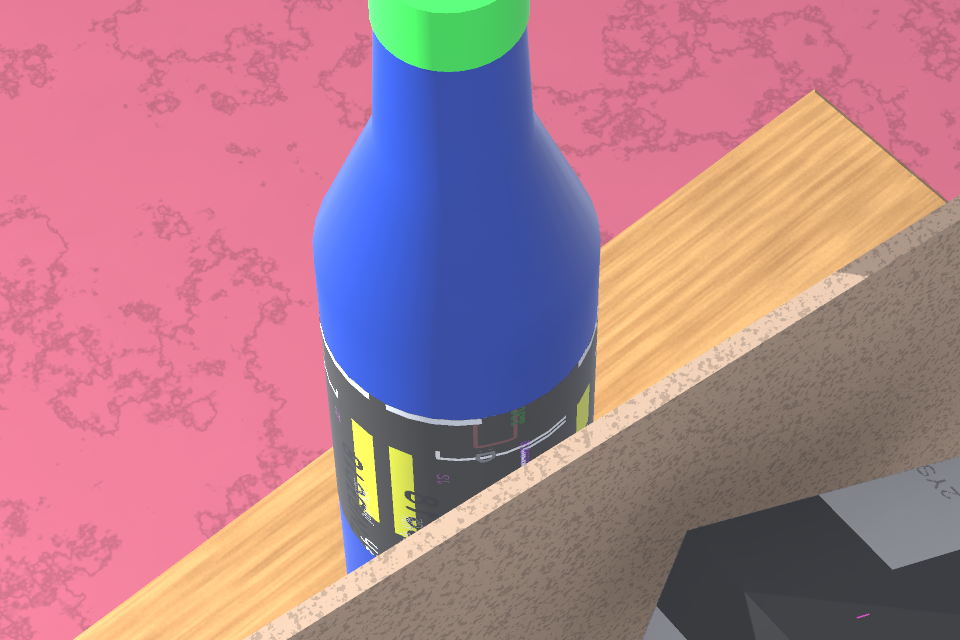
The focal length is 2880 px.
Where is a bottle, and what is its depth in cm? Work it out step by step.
Pixel: (451, 275)
Edges: (317, 291), (599, 263)
Apparent size = √((599 - 317)² + (291 - 263)²) = 283 px
True size ≈ 5.8 cm
Distance from the camera = focal length × true size / apparent size = 2880 × 5.8 / 283 = 59.0 cm
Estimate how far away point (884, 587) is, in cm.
55.3
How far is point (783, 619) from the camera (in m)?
0.537
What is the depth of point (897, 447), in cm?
63.1
